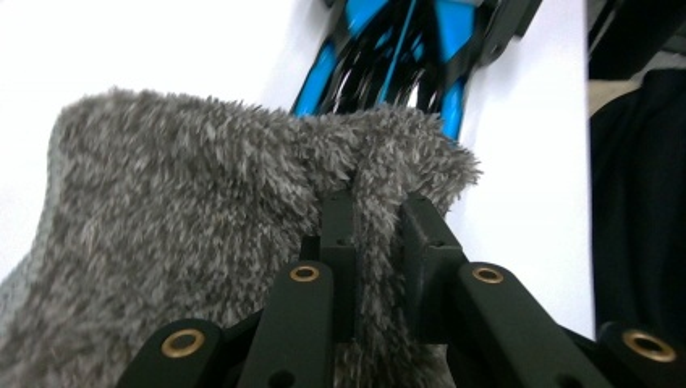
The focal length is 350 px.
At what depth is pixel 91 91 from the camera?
0.158m

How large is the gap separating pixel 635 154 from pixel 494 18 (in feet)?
0.572

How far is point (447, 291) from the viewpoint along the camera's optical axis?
0.228 feet

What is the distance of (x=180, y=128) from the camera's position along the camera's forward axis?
0.100 m

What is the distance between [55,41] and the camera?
0.546 ft

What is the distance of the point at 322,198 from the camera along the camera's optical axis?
3.64 inches

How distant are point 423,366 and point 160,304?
6.7cm

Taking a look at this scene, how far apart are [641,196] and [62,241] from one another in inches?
11.69

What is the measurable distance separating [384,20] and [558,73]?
0.094 metres

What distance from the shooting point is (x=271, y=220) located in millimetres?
93

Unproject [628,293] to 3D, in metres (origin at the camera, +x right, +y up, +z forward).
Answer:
(0.170, -0.059, 0.208)

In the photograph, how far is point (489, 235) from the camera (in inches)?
5.60

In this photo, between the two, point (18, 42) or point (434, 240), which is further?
point (18, 42)

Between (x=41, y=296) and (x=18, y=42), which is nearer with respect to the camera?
(x=41, y=296)

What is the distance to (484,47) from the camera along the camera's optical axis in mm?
142

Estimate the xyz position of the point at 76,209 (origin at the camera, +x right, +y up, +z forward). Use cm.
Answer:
(-7.5, -0.4, 9.8)

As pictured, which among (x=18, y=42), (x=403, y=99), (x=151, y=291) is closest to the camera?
(x=151, y=291)
